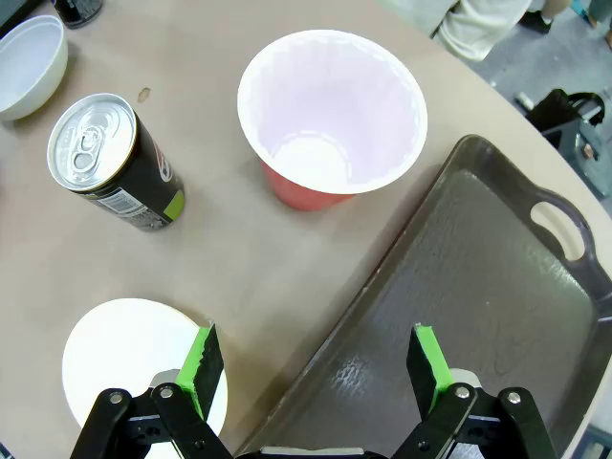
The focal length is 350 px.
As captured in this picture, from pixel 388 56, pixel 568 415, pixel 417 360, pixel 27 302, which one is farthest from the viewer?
pixel 568 415

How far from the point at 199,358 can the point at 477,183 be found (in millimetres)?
265

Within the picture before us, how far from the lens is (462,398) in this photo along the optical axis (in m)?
0.088

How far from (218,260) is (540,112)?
42.94 inches

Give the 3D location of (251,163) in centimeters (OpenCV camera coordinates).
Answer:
(-4.2, -5.6, 25.8)

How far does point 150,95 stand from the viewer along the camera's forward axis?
0.259 meters

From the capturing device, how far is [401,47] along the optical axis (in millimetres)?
295

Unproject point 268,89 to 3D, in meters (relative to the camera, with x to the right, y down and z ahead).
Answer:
(-0.021, -0.082, 0.181)

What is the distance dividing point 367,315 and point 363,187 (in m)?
0.124

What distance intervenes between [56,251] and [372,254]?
252 millimetres

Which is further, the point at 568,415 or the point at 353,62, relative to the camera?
the point at 568,415

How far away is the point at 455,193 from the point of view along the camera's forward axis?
0.272m

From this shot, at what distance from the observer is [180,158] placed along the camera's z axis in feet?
0.830

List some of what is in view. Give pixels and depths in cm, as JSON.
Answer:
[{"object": "bowl", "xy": [135, 369], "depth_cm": 18.2}]

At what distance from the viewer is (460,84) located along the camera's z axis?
29.6 centimetres

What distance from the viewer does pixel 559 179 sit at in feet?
0.956

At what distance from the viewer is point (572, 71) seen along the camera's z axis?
117.4cm

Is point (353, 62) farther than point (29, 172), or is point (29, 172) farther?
point (29, 172)
